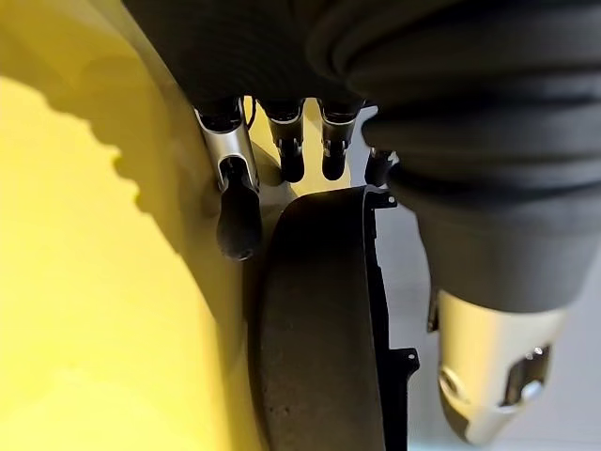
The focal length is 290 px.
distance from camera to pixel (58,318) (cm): 7
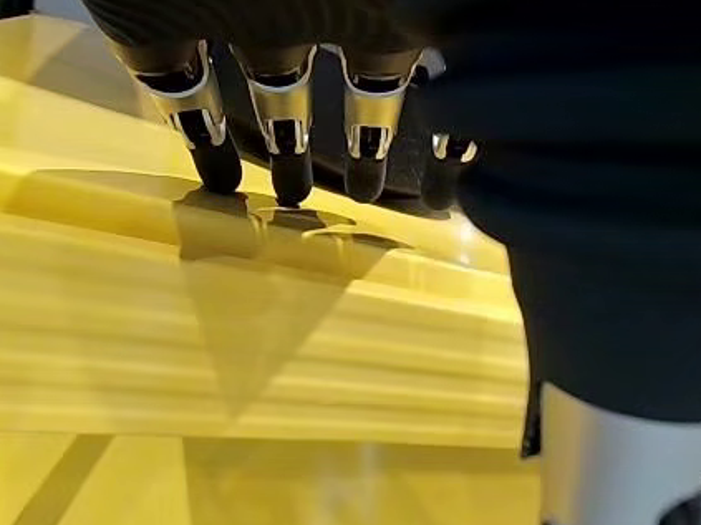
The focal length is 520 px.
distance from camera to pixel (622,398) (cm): 6
